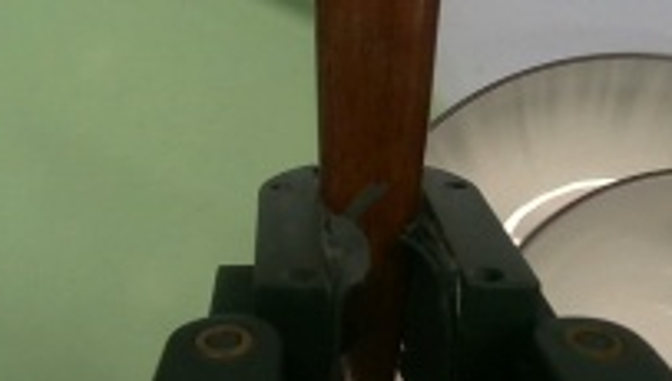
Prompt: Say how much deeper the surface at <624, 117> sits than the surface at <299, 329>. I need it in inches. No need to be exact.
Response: 6 in

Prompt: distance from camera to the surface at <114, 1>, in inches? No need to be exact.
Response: 10 in

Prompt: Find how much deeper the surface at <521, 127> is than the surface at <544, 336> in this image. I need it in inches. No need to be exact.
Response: 6 in

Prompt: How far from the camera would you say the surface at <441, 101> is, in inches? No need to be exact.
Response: 10 in

